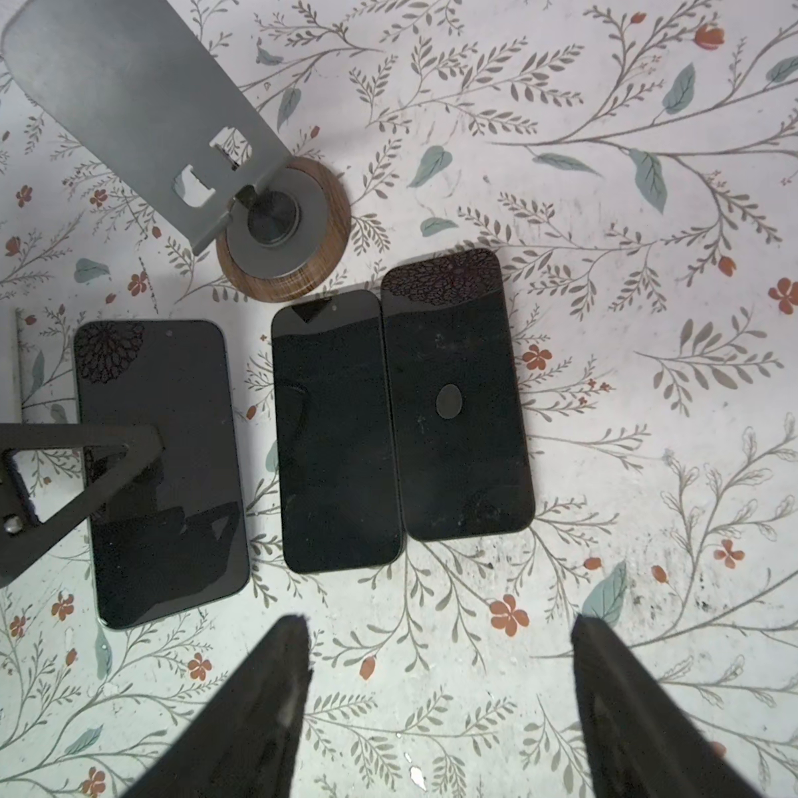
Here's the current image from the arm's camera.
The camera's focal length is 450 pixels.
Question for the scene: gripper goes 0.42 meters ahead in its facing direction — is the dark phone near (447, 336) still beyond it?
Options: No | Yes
No
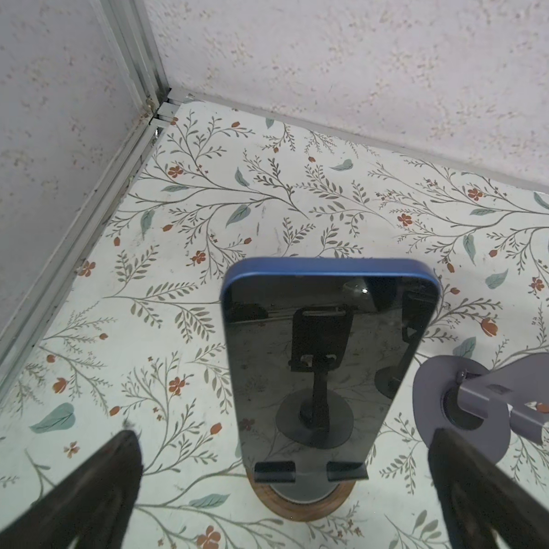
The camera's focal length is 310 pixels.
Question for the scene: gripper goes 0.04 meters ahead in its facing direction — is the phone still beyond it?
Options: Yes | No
No
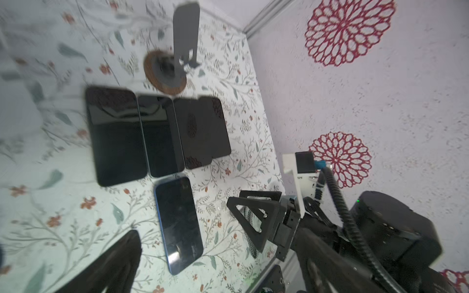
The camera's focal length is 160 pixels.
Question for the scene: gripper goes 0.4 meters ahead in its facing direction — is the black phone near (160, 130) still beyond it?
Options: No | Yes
No
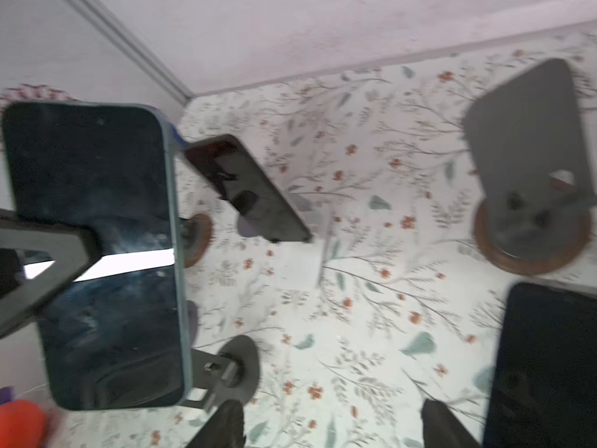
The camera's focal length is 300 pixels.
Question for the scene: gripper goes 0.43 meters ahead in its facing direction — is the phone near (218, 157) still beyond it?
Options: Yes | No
No
